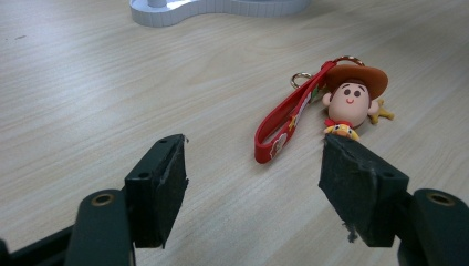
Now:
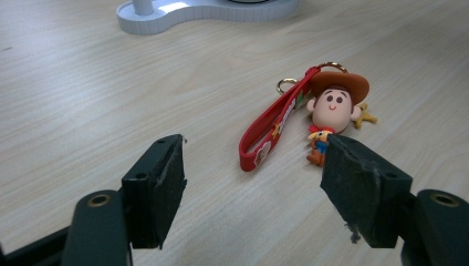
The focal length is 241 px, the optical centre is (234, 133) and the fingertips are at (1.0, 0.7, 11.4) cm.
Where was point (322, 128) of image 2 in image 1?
[339, 121]
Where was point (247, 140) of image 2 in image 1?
[262, 131]
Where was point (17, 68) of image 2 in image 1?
[30, 55]
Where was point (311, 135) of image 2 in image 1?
[327, 129]
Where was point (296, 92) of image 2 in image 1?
[312, 86]
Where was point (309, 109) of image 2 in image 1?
[324, 103]
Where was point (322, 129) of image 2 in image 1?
[339, 122]
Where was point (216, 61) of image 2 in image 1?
[229, 54]
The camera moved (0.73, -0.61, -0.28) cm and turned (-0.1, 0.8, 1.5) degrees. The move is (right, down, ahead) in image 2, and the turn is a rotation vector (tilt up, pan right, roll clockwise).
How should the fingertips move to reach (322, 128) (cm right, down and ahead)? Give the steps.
Match in image 1: (339, 121)
Lens distortion: small
Corrected for the turn = (339, 121) rotated by (0.1, -0.8, -1.5) degrees = (335, 118)
Disparity in x = 335 - 322 = 13 px
Pixels from centre = 335 - 234 = 101 px
Depth = (focal length * move right - pixels from centre * move ahead) / disparity = (241 * 0.73 - 101 * (-0.28)) / 13 = (175.93 - (-28.28)) / 13 = 204.21 / 13 = 15.7 cm
Right of the camera = (x - centre x) * depth / focal length = (322 - 234) * 15.7 / 241 = 5.7 cm
Down from the camera = (y - centre y) * depth / focal length = (128 - 133) * 15.7 / 241 = -0.3 cm
From the fingertips = (right, down, depth) - fingertips = (5.7, -0.3, 15.7) - (1.0, 0.7, 11.4) = (4.7, -1.0, 4.3) cm
Would closing now pinch that exact spot? no
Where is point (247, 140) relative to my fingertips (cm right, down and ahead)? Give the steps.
Match in image 1: (262, 131)
Lens distortion: small
Corrected for the turn = (262, 131) rotated by (0.1, -0.8, -1.5) degrees = (259, 130)
Disparity in x = 259 - 247 = 12 px
Pixels from centre = 259 - 234 = 25 px
Depth = (focal length * move right - pixels from centre * move ahead) / disparity = (241 * 0.73 - 25 * (-0.28)) / 12 = (175.93 - (-7)) / 12 = 182.93 / 12 = 15.2 cm
Right of the camera = (x - centre x) * depth / focal length = (247 - 234) * 15.2 / 241 = 0.8 cm
Down from the camera = (y - centre y) * depth / focal length = (140 - 133) * 15.2 / 241 = 0.4 cm
From the fingertips = (right, down, depth) - fingertips = (0.8, 0.4, 15.2) - (1.0, 0.7, 11.4) = (-0.2, -0.3, 3.8) cm
Would closing now pinch that exact spot? no
